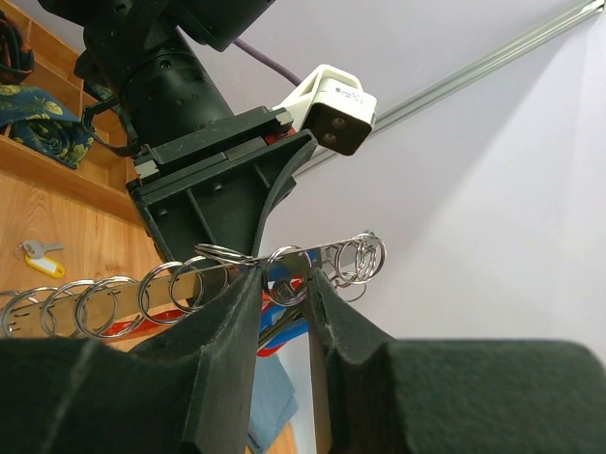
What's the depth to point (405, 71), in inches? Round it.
34
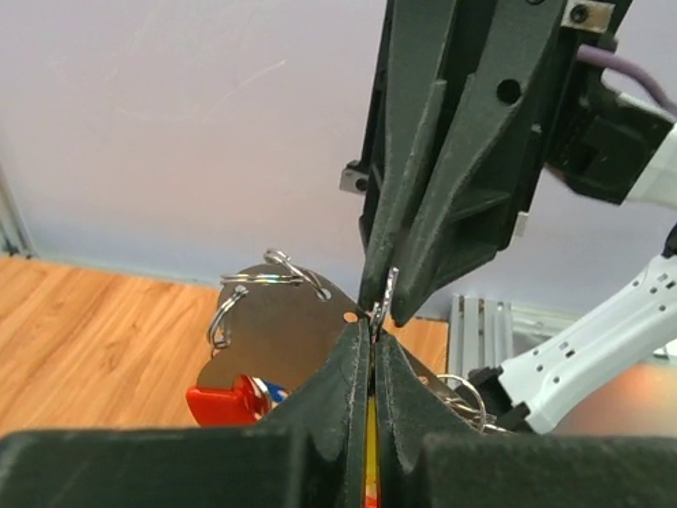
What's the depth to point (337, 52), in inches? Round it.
26
